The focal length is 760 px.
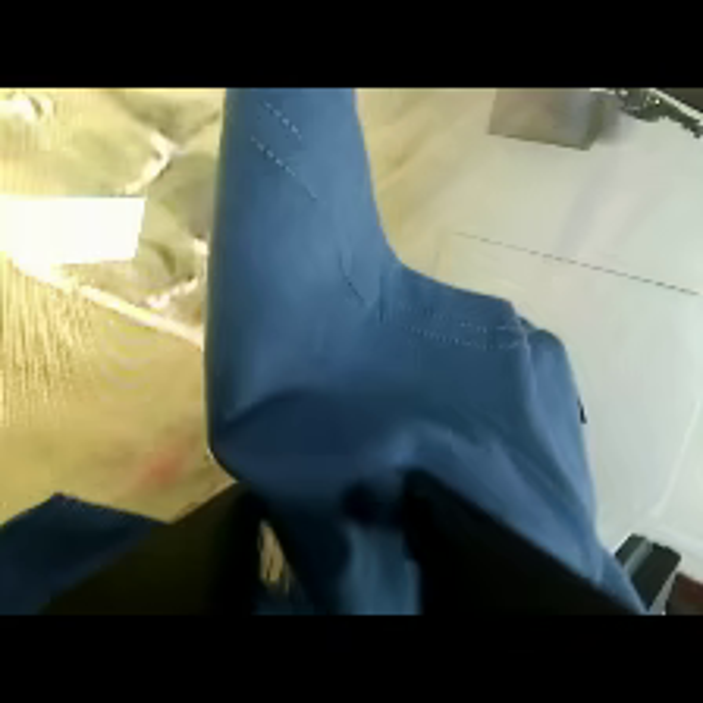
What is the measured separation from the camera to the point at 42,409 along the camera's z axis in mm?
151
